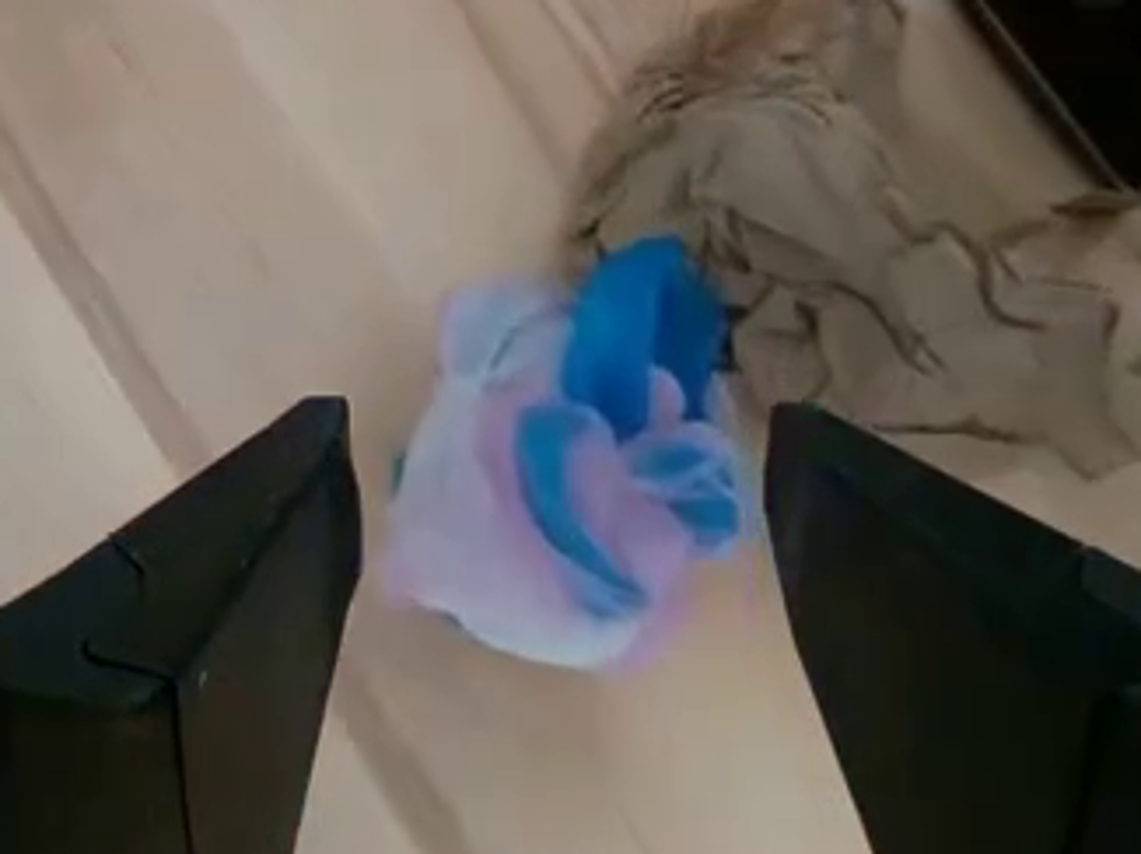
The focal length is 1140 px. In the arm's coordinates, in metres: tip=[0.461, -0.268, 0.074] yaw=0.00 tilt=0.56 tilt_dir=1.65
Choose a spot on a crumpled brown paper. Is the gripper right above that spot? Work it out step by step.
Crumpled brown paper: pixel (852, 253)
Where the gripper would land: (573, 465)
Error right in the picture ≈ 0.035 m
Error up in the picture ≈ 0.026 m
Picture right, in the arm's axes = (cos(yaw), sin(yaw)) = (cos(0.00), sin(0.00)) = (1.000, 0.000)
Picture up, in the arm's axes = (-sin(yaw), cos(yaw)) = (0.000, 1.000)
Move = error right × picture right + error up × picture up = 0.035 × (1.000, 0.000) + 0.026 × (0.000, 1.000) = (0.035, 0.026) m
Target = tip + move = (0.461, -0.268) + (0.035, 0.026) = (0.496, -0.242) m
Distance to move = √(0.035² + 0.026²) = 0.044 m
Lined up (within 0.02 m)? 0.044 ≥ 0.02, so no
